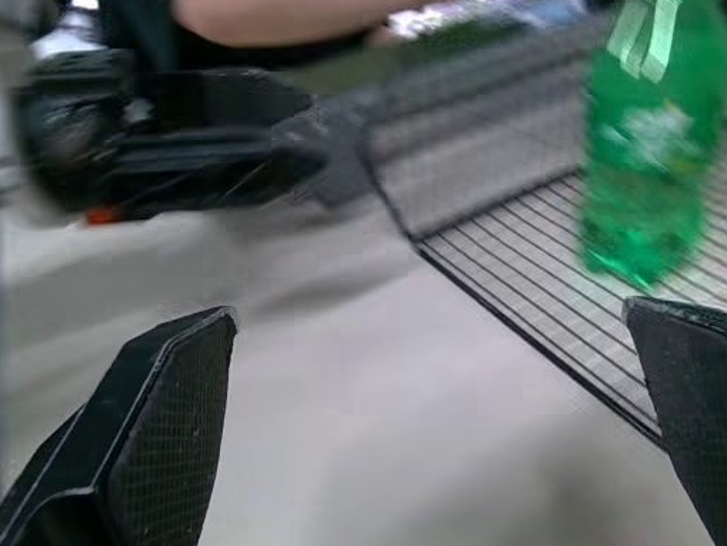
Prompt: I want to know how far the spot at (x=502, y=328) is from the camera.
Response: about 0.262 meters

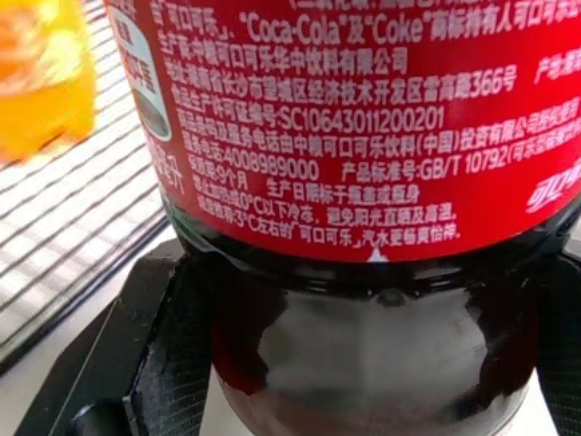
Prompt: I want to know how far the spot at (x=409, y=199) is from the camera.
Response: about 0.055 meters

